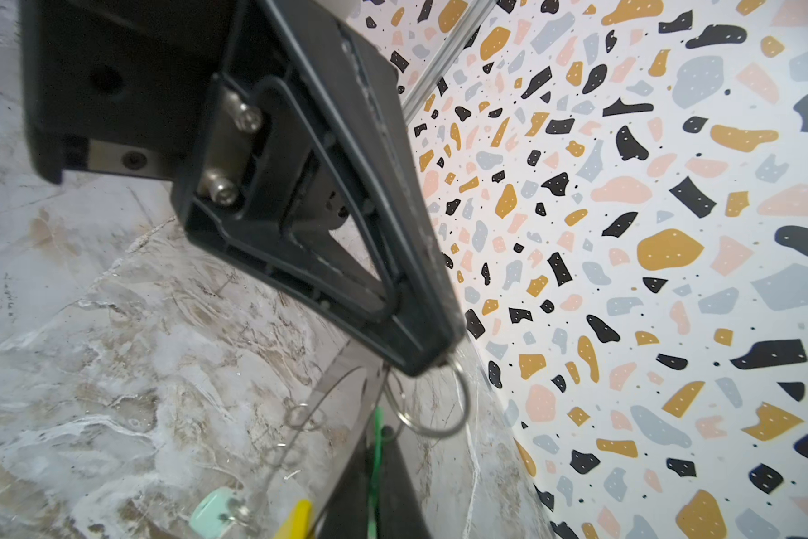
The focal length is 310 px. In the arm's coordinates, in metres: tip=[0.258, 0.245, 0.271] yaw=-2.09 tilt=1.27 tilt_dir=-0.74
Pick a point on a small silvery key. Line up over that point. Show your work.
Small silvery key: pixel (238, 511)
Where the gripper would land: (190, 519)
Gap right in the picture: about 0.037 m
Gap up in the picture: about 0.006 m
Picture right, in the arm's axes = (cos(yaw), sin(yaw)) = (cos(-2.09), sin(-2.09)) = (-0.496, -0.868)
Picture up, in the arm's axes = (-sin(yaw), cos(yaw)) = (0.868, -0.496)
Move = gap right * picture right + gap up * picture up = 0.037 * (-0.496, -0.868) + 0.006 * (0.868, -0.496) = (-0.013, -0.035) m
New position = tip + move = (0.258, 0.245) + (-0.013, -0.035) = (0.245, 0.210) m
Length of the move = sqrt((-0.013)^2 + (-0.035)^2) = 0.037 m
Lined up already (within 0.02 m)? 0.037 >= 0.02, so no
